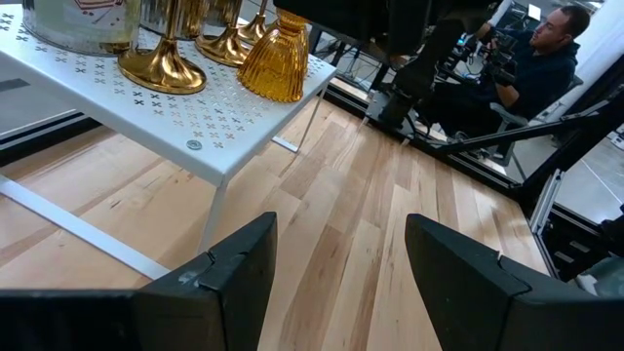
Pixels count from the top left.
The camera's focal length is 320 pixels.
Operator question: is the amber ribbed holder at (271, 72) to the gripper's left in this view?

Yes

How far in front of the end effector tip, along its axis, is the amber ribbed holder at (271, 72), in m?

About 0.222 metres

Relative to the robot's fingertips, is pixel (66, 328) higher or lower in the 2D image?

Lower

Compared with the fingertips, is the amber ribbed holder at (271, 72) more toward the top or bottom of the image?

Top

